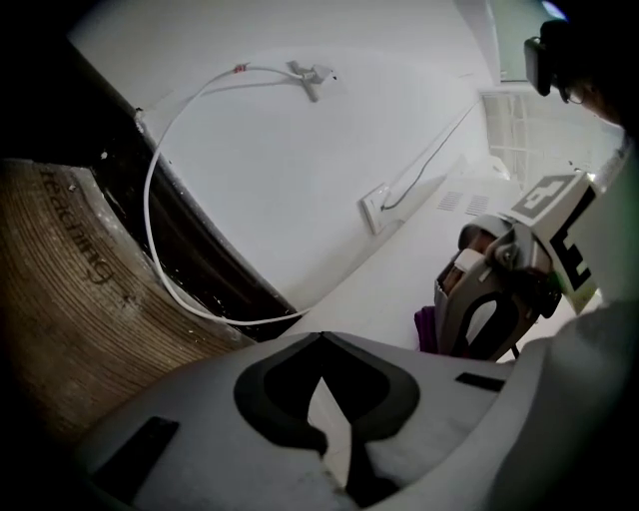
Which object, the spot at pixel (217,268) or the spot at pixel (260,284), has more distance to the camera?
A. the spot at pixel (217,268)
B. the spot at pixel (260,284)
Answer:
B
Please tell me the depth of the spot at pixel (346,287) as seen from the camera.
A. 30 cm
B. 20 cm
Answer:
A
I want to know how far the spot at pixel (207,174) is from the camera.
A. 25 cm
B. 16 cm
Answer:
B
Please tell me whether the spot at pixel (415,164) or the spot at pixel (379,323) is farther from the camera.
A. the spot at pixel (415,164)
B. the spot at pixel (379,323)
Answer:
A
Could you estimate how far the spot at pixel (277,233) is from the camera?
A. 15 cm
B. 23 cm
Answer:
B
